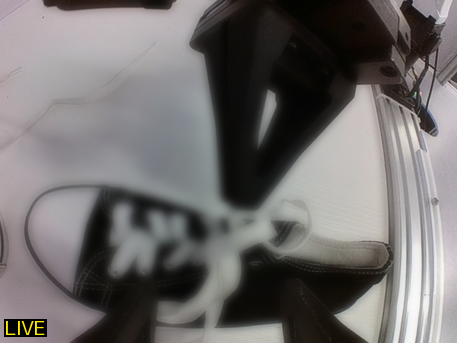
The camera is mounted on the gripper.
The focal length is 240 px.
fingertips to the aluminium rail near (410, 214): 0.250 meters
